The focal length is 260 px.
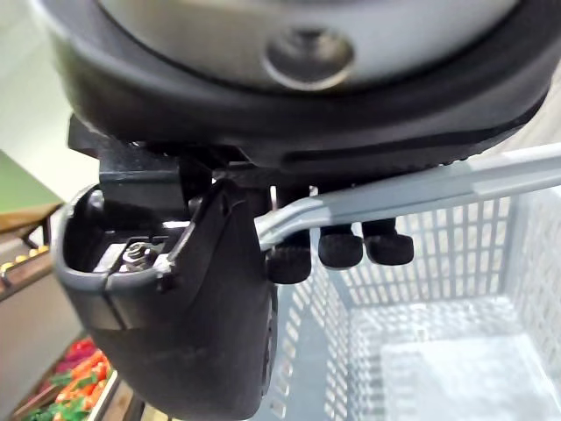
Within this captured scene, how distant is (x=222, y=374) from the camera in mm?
72

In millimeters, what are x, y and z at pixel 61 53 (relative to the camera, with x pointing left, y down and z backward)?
(39, -28, -45)

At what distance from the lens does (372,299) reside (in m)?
0.350

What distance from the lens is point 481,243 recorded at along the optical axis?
28.9 cm

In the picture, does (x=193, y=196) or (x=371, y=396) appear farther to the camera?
(x=371, y=396)

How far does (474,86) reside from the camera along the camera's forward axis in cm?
4.6

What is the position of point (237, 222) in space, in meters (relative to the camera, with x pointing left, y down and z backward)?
(0.015, 0.002, -0.078)

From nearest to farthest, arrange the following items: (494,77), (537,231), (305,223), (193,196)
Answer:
(494,77), (193,196), (305,223), (537,231)

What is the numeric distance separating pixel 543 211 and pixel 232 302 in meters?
0.303

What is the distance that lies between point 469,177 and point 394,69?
6.1 centimetres

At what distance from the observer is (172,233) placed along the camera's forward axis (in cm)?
6.5

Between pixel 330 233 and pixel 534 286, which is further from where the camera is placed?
pixel 534 286

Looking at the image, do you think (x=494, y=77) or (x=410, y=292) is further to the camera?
(x=410, y=292)

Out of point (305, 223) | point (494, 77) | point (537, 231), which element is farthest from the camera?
point (537, 231)

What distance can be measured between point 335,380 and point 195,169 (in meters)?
0.312

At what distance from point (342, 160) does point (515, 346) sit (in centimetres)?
35.0

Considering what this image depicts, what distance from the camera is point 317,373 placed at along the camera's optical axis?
0.275 metres

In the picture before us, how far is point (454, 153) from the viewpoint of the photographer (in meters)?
0.066

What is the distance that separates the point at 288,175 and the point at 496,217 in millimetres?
293

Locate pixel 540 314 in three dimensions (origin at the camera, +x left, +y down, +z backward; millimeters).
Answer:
(-254, 100, -259)

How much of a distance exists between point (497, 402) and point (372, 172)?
1.092 ft

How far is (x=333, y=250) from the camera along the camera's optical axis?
4.55 inches

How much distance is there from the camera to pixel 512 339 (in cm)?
28.3
